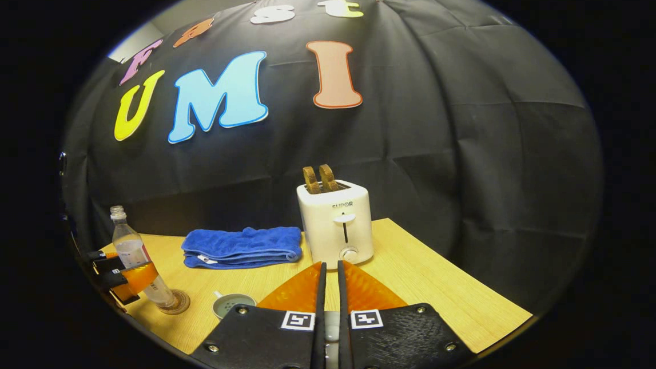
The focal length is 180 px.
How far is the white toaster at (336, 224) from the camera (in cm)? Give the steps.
Actual size ≈ 12.4 cm
Edges: (303, 229), (370, 219)
Size in pixels = √((370 − 303)² + (229 − 219)²) = 68 px
Distance = focal length × actual size / size in pixels = 180 × 12.4 / 68 = 32.8 cm
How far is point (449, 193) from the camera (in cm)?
46.4
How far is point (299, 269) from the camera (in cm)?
33.9
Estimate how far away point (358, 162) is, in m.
0.56
